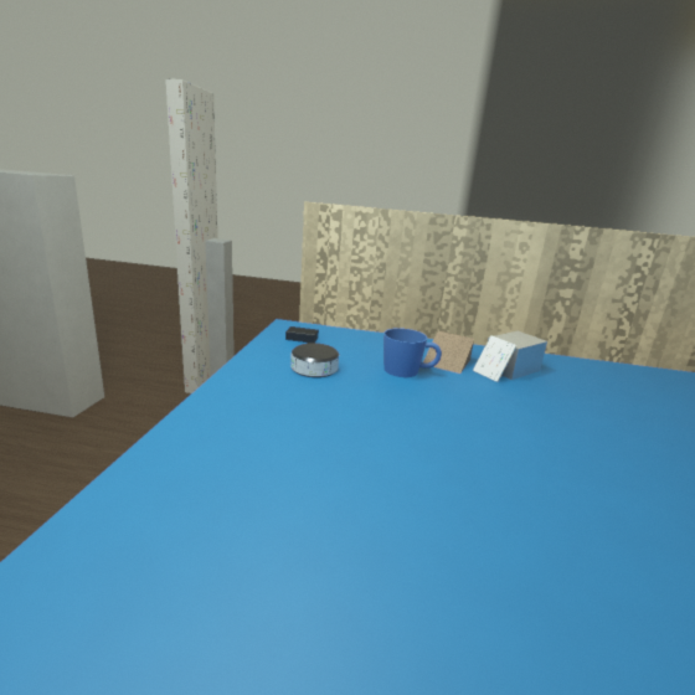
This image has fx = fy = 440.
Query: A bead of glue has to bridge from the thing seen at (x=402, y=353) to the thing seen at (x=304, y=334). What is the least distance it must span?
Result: 163 mm
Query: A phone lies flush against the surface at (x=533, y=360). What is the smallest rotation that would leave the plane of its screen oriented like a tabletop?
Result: 90 degrees
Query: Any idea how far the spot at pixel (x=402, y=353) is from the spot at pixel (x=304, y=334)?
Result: 236 mm
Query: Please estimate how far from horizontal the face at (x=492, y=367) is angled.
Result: 62 degrees
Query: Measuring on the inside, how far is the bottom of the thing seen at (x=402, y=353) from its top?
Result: 66 mm
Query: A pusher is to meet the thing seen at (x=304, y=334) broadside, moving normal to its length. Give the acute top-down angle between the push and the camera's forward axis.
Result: 9 degrees
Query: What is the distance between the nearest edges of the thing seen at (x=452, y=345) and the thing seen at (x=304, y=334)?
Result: 224 mm
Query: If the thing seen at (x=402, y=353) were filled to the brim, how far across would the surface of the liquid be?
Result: 74 mm
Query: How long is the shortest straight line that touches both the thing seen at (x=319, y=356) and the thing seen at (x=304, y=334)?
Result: 84 mm
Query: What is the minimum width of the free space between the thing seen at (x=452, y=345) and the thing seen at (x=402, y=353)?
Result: 28 mm
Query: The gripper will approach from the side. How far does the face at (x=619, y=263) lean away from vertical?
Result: 0 degrees
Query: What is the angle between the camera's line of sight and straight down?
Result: 69 degrees
